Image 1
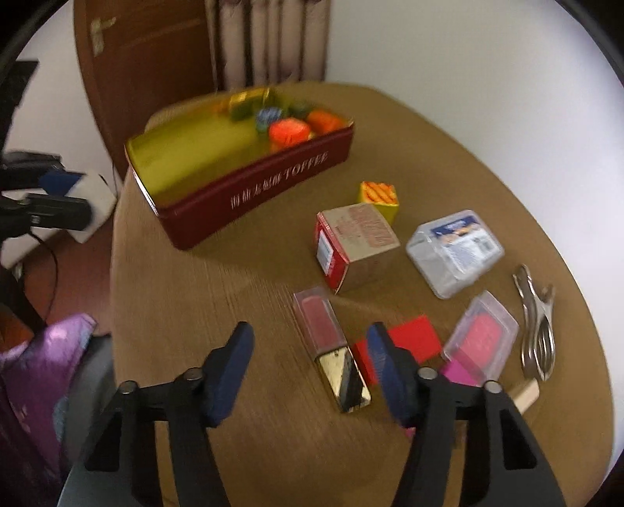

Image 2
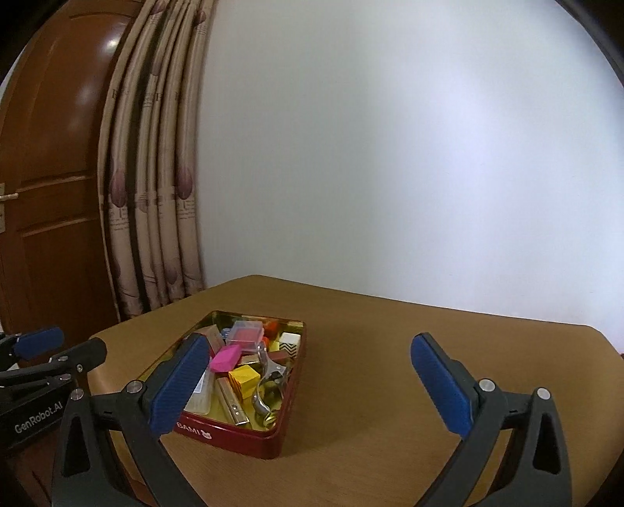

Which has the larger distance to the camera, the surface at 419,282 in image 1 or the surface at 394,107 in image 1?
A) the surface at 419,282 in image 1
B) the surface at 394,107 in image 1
B)
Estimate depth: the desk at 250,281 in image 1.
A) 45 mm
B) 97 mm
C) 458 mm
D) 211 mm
D)
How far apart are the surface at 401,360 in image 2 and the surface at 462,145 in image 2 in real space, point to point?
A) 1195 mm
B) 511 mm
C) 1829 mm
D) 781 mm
B)
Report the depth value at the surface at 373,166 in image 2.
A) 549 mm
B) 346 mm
A)
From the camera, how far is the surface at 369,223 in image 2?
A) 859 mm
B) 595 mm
B)
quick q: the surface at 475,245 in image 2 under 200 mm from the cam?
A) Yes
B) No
B)
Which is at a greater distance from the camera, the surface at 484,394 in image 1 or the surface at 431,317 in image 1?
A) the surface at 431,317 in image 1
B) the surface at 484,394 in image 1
A)
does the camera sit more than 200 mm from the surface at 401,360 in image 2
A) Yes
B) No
A)
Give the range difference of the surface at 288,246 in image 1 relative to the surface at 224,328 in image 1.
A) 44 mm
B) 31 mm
A)
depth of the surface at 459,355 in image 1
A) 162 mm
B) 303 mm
A)
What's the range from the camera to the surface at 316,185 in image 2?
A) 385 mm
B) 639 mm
B)
